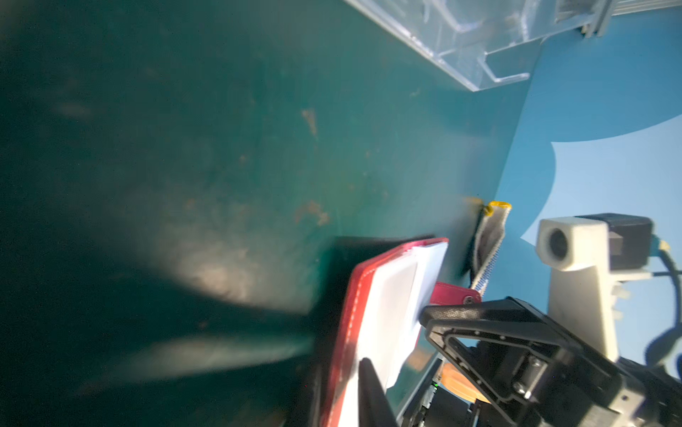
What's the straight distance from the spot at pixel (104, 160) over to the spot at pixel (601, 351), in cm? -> 24.6 centimetres
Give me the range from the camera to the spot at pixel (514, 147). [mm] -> 539 millimetres
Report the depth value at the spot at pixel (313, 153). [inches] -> 2.5 inches
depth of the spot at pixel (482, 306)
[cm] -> 18.2 centimetres
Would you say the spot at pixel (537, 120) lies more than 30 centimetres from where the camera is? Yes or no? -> yes
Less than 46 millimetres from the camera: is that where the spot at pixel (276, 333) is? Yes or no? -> no
